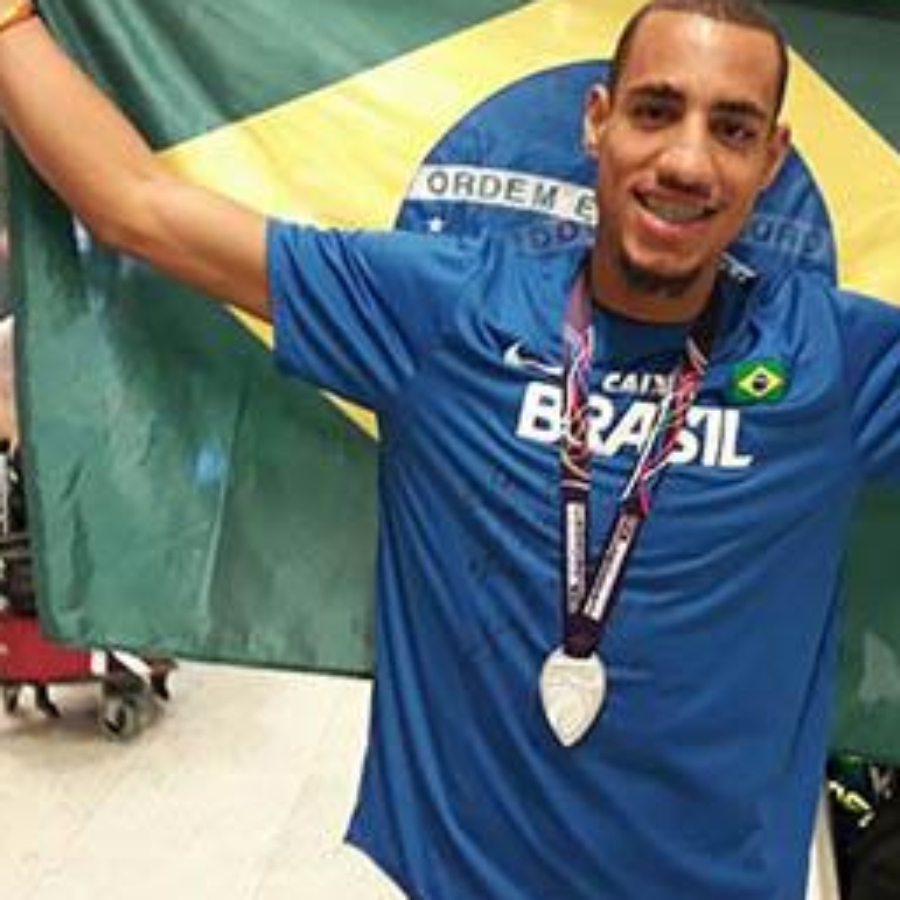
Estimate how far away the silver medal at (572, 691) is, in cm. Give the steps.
Endpoints: (561, 648), (561, 745)
True size ~ 9.0 cm
Apparent size = 745 - 648 = 97 px
Focal length ~ 1510 px
Distance = focal length * true size / apparent size = 1510 * 9.0 / 97 = 140.1 cm
